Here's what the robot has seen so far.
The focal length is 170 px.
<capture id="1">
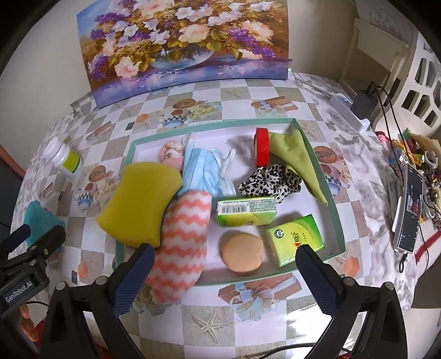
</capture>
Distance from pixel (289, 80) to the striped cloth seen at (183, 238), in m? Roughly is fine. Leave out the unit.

0.47

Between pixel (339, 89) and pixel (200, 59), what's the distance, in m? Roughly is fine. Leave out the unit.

0.42

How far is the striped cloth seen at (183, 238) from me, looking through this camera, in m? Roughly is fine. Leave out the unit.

0.16

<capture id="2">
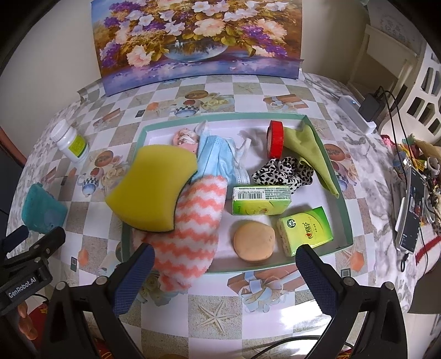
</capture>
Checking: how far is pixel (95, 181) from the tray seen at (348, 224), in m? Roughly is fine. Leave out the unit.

0.41

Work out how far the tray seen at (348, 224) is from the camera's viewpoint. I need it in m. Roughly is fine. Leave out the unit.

0.18

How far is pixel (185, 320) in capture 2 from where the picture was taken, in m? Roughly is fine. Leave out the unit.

0.16

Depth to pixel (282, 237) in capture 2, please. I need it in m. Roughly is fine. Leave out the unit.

0.19

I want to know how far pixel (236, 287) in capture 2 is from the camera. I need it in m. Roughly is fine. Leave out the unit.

0.18

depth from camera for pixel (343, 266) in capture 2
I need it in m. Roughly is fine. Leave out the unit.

0.18

